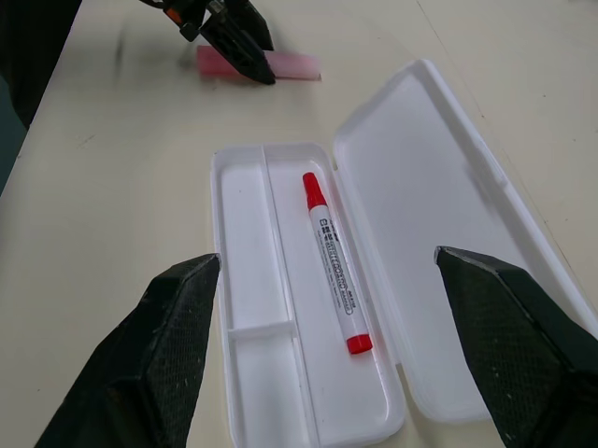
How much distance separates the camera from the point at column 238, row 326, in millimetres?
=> 206 mm
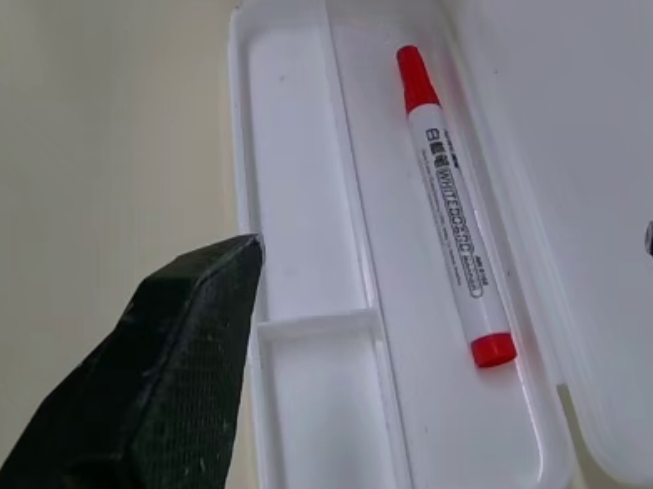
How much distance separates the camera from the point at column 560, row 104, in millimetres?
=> 209 mm
